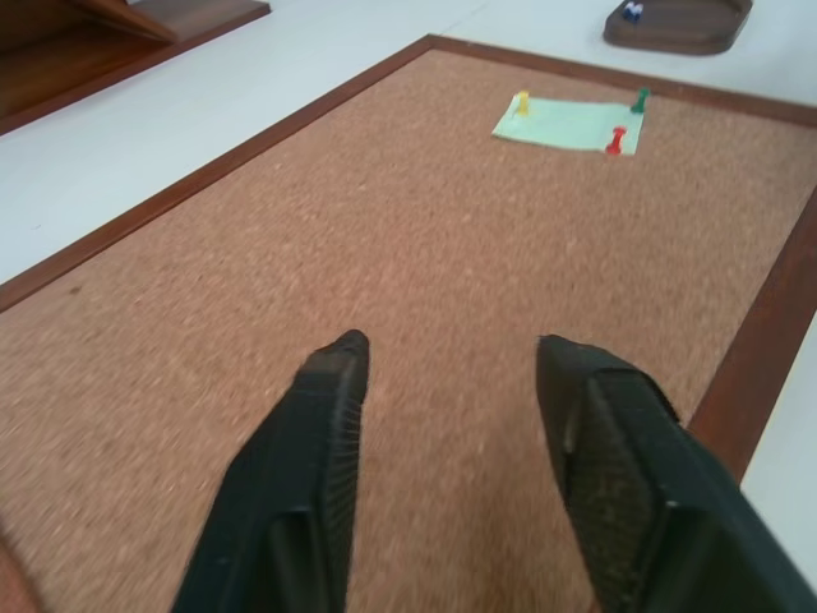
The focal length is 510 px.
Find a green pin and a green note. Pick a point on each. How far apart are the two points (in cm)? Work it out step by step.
Green pin: pixel (636, 107), depth: about 28.0 cm
Green note: pixel (563, 124), depth: about 28.2 cm
Difference in the image plane: about 4.1 cm
Depth difference = 28.2 - 28.0 = 0.2 cm
Distance = sqrt(difference in the image plane^2 + depth difference^2) = sqrt(4.1^2 + 0.2^2) = 4.1 cm
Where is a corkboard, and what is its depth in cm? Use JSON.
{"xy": [392, 222], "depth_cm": 23.9}
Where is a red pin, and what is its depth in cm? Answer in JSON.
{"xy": [614, 147], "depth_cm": 25.9}
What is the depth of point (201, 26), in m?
0.501
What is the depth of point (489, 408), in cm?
16.7
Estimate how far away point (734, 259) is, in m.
0.200
